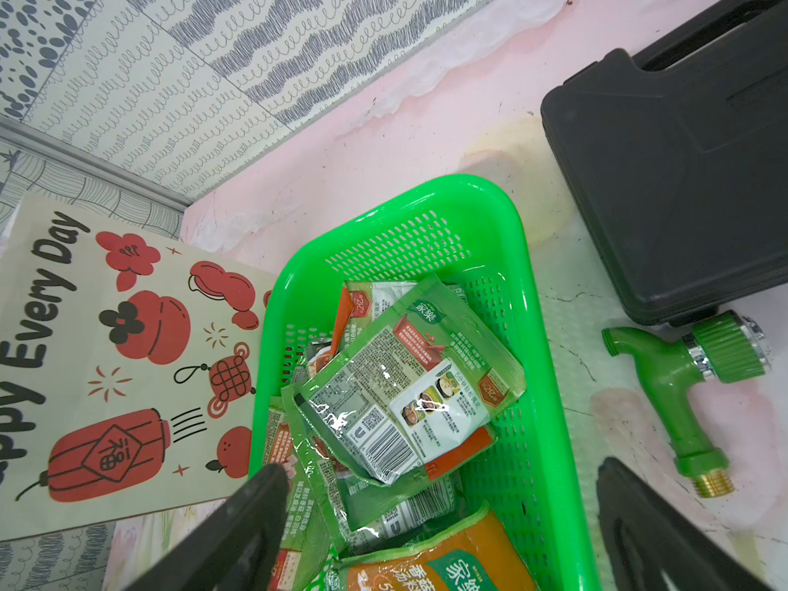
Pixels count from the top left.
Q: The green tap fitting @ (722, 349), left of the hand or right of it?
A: right
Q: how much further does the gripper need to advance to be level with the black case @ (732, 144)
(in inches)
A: ~5.9 inches
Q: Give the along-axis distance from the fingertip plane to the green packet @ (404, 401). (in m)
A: ~0.141 metres
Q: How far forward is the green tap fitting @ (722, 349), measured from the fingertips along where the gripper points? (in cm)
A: ~9.9 centimetres
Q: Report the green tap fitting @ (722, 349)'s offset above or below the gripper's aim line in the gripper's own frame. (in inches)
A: down by 1.2 inches
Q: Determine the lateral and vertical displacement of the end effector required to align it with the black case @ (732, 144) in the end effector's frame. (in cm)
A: right by 17.3 centimetres, then up by 7.2 centimetres
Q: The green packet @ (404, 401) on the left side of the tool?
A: yes
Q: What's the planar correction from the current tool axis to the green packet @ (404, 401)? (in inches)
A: left by 1.1 inches, then down by 4.3 inches
